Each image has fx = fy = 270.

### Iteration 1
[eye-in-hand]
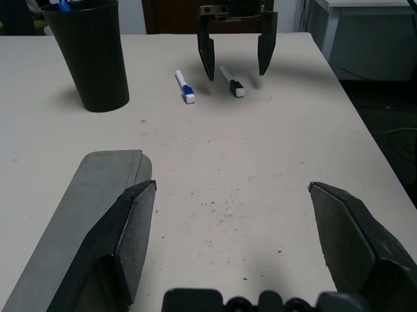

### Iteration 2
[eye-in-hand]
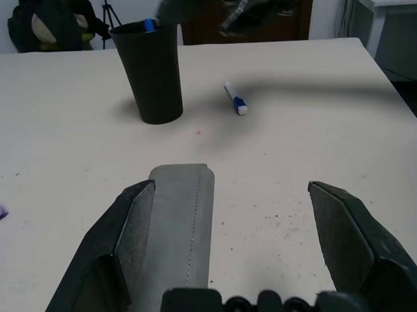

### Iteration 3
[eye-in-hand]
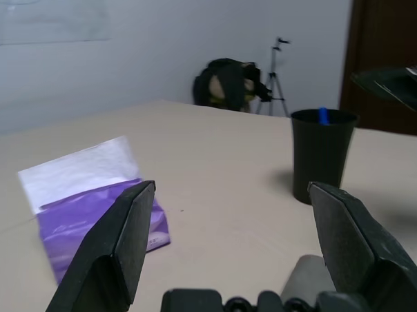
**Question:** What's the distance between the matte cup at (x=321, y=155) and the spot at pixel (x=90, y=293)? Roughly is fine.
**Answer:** approx 33 cm

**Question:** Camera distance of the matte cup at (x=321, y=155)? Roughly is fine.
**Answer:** Depth: 35 cm.

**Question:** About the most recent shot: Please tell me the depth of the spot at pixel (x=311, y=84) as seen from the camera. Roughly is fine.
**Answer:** Somewhere near 211 cm.

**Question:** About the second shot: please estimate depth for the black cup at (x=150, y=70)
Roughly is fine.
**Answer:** That's 33 cm.

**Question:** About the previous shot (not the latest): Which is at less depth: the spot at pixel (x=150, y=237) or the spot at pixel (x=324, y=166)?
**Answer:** The spot at pixel (x=150, y=237) is closer to the camera.

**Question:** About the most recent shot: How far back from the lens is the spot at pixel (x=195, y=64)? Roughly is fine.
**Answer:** It's roughly 173 cm from the lens.

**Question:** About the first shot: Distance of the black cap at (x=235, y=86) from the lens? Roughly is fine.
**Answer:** That's 37 cm.

